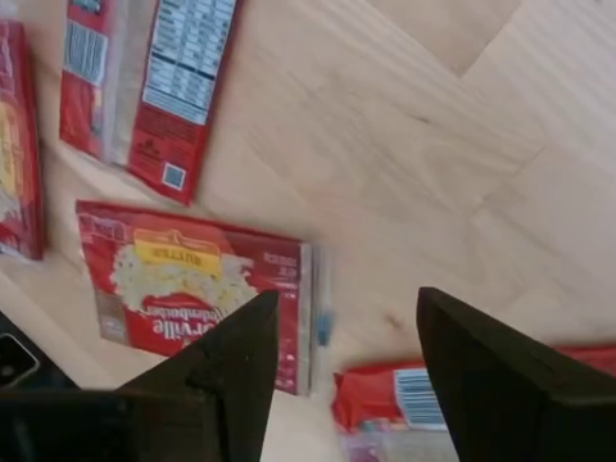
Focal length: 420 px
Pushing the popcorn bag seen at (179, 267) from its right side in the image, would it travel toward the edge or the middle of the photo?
the edge
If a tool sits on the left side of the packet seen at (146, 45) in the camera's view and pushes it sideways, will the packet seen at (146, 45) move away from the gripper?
no
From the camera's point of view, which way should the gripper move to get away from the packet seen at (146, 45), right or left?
right
